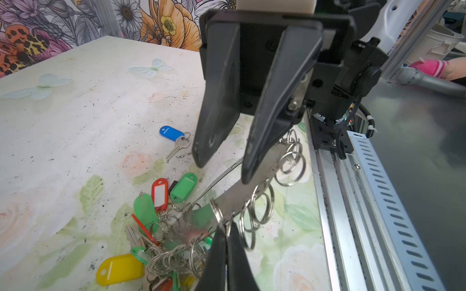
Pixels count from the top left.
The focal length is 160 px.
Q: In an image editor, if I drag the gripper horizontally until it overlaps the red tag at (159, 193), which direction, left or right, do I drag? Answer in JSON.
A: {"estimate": "left"}
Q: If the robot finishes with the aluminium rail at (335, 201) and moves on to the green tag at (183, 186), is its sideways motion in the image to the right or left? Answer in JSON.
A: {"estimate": "left"}
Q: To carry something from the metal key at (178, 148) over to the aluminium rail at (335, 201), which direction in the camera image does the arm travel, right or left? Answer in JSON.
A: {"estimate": "right"}
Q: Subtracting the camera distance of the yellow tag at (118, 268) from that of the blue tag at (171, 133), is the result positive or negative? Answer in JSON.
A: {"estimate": "positive"}
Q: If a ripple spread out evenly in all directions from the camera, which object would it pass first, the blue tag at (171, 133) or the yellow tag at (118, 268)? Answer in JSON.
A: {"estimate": "the yellow tag"}
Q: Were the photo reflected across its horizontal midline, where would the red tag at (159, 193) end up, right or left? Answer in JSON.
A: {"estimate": "left"}
